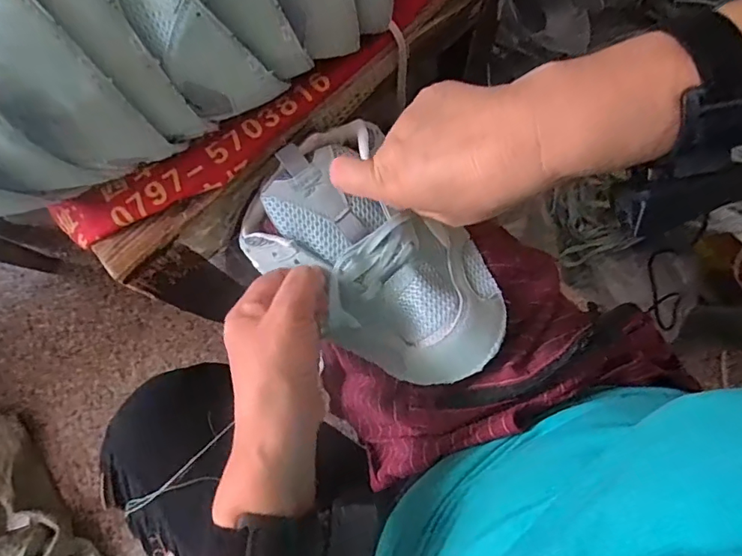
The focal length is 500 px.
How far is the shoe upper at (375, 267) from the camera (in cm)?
36.5
